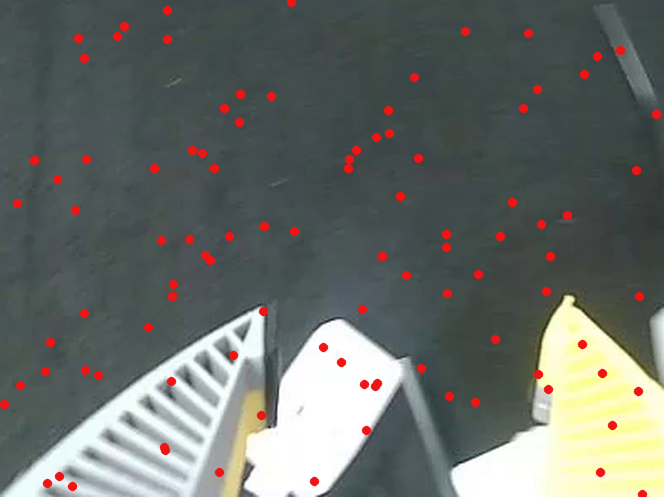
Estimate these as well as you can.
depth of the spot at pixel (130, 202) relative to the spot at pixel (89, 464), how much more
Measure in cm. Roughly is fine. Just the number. 19
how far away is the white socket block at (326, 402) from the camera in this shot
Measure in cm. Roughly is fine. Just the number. 25
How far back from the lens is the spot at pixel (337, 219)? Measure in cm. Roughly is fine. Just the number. 28
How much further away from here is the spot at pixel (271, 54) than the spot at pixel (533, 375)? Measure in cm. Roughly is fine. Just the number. 4
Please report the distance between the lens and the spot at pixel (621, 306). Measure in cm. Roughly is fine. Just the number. 28
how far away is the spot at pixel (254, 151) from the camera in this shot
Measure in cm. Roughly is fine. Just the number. 29
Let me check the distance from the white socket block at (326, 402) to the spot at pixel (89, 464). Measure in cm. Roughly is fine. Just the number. 16
